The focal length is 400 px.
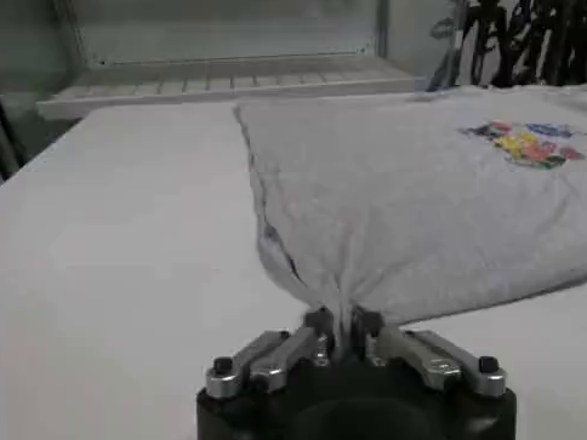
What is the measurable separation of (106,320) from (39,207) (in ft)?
0.530

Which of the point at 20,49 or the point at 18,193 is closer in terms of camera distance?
the point at 18,193

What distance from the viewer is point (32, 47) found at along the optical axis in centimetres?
94.7

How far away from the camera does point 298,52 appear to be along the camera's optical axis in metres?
1.048

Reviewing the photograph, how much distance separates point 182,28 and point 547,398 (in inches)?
48.68

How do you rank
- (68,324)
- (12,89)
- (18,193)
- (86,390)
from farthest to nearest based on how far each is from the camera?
(12,89), (18,193), (68,324), (86,390)

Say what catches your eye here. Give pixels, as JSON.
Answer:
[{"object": "grey shirt", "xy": [476, 204]}]

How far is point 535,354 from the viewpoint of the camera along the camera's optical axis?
0.188 metres

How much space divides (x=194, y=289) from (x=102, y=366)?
64mm

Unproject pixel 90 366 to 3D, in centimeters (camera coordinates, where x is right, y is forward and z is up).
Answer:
(-9.9, 20.0, -7.2)

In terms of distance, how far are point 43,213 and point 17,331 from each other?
13.1 centimetres

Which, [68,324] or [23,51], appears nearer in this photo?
[68,324]

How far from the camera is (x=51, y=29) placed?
1.099 m

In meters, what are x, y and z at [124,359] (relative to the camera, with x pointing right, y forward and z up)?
(-0.084, 0.203, -0.069)

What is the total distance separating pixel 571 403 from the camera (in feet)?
0.535

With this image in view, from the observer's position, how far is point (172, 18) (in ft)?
3.824

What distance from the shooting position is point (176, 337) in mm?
214

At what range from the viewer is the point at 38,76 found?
924 mm
